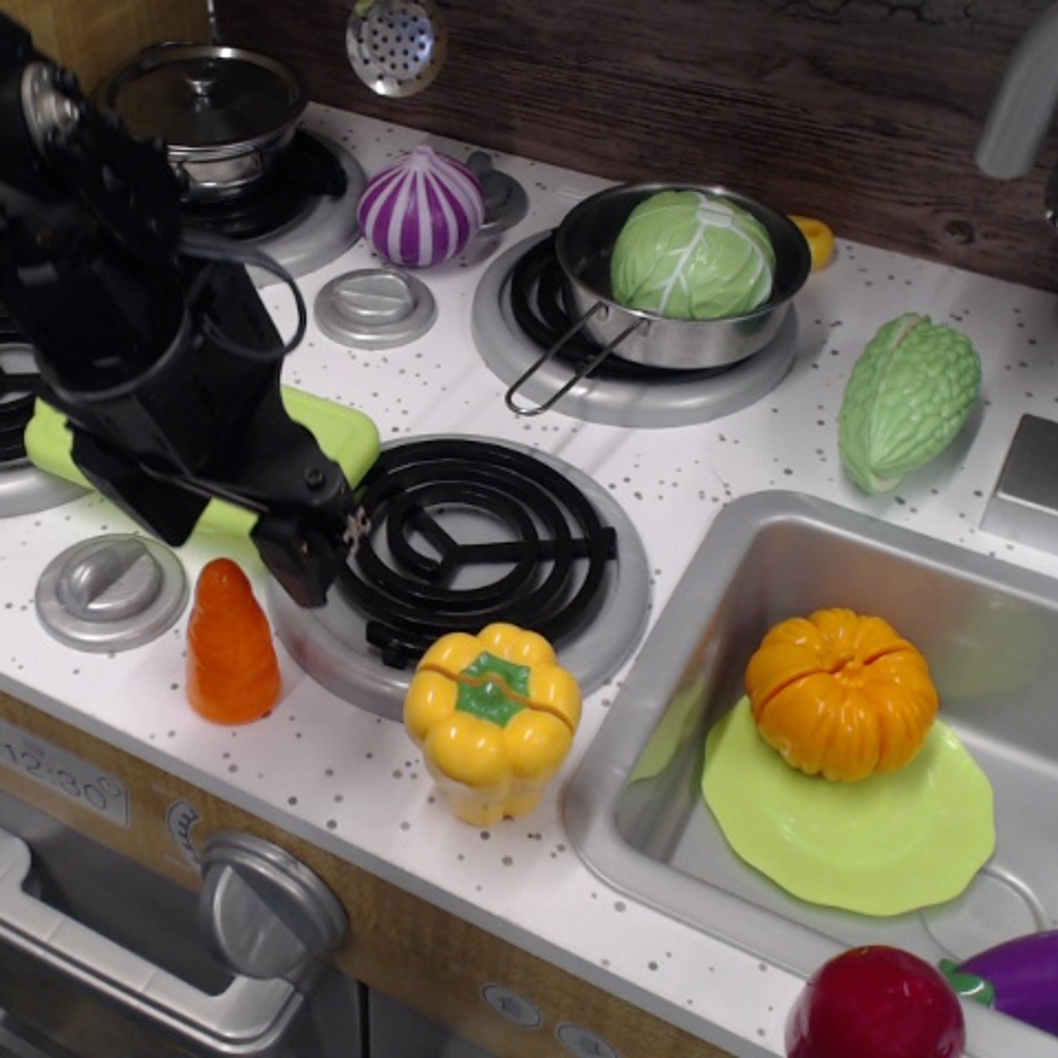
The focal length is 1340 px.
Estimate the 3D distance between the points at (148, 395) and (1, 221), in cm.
5.2
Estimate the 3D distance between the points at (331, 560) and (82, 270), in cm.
13.4
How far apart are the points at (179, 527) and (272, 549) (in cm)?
7.1
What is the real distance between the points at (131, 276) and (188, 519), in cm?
13.3
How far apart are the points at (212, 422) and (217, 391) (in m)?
0.008
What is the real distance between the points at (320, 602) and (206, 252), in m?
0.111
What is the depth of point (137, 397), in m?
0.322
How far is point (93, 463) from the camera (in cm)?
38.4
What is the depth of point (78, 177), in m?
0.263
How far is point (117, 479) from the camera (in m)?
0.388
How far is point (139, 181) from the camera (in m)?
0.294
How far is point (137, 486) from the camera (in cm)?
39.7
